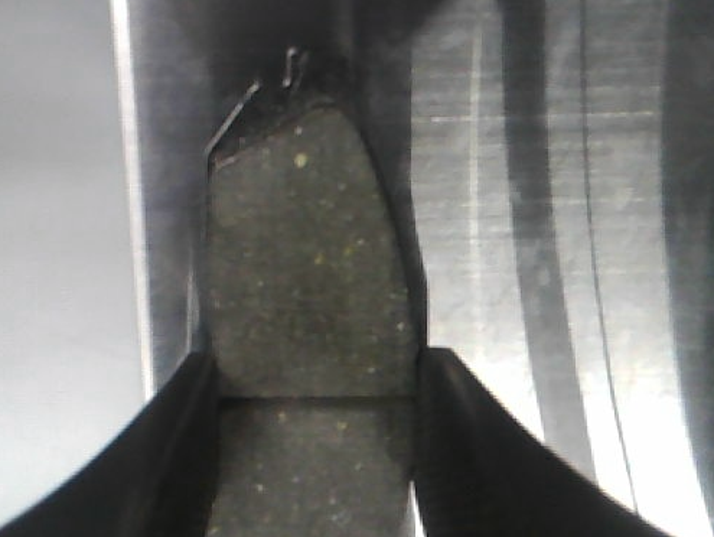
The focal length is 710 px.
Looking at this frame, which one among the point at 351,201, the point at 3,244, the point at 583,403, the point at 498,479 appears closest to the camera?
the point at 498,479

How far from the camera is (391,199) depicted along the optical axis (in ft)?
0.436

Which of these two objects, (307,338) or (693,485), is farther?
(693,485)

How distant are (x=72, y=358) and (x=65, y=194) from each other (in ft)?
0.630

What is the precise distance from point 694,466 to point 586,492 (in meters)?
0.089

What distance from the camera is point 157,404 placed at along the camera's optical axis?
0.325 ft

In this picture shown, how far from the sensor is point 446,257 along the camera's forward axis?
13.9cm

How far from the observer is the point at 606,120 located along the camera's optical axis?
134 mm

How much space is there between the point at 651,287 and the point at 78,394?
2.662 ft

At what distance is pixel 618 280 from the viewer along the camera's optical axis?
0.470 ft

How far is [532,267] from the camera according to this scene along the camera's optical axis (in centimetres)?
14.1

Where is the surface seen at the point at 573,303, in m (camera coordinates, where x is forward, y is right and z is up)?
(0.144, 0.042, -0.007)

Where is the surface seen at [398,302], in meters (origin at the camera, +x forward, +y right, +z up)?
(0.124, 0.007, -0.006)

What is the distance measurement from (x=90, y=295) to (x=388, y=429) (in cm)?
77.1

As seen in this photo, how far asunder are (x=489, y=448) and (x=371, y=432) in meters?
0.035

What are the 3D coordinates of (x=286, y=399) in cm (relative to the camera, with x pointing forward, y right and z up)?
(12.2, -1.2, -2.2)

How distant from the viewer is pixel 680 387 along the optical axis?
0.153 metres

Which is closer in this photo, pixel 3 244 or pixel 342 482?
pixel 342 482

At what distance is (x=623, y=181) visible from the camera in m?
0.138

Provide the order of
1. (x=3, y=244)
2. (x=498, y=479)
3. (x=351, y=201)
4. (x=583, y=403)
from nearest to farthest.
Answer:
(x=498, y=479) < (x=351, y=201) < (x=583, y=403) < (x=3, y=244)

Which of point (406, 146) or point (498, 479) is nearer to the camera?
point (498, 479)

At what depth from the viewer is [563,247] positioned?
140 millimetres

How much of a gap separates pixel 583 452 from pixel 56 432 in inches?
31.89
